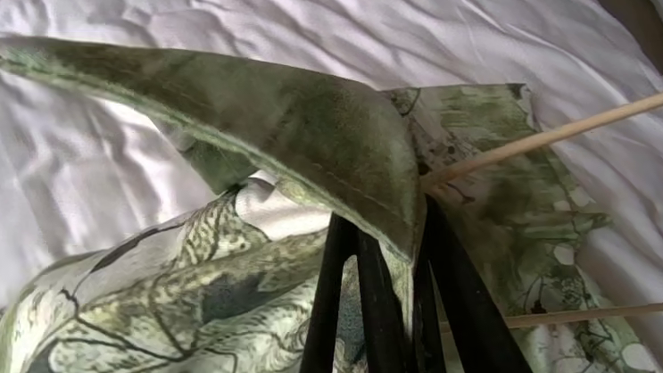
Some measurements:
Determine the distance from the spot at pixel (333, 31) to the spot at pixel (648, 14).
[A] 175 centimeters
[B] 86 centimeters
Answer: [B]
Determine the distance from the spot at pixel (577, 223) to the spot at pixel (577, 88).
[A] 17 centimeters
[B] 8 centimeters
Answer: [A]
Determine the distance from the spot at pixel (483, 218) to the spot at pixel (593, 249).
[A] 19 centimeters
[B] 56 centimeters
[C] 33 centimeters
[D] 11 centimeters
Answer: [D]
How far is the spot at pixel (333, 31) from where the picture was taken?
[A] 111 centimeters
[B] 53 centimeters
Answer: [B]
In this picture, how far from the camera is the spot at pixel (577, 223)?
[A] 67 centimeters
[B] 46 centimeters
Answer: [B]
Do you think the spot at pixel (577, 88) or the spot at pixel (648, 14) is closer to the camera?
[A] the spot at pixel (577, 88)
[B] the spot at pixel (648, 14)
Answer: [A]
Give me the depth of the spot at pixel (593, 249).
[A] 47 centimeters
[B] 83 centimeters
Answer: [A]
